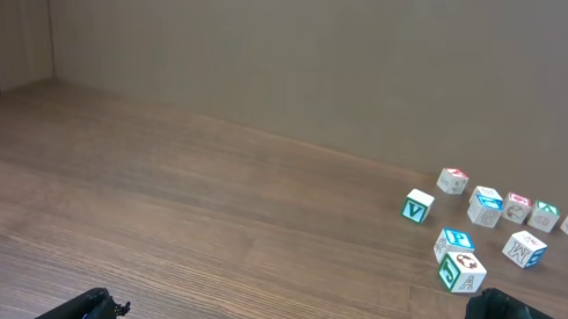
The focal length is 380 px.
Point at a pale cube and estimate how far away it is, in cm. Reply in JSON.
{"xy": [525, 248], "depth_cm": 43.6}
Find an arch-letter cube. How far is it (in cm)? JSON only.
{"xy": [461, 272], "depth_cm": 36.6}
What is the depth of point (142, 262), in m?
0.33
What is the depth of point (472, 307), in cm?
9.8
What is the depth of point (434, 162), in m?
0.61
